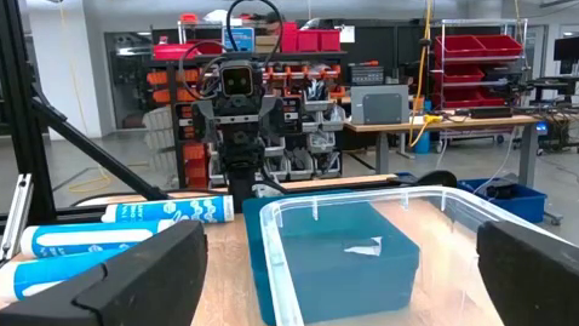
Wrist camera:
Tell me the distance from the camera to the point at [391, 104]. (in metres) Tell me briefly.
2.29 m from the camera.
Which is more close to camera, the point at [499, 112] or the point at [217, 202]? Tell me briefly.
I'd say the point at [217, 202].
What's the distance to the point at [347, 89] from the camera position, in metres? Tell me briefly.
Around 2.40 m.
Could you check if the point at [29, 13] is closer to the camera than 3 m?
No
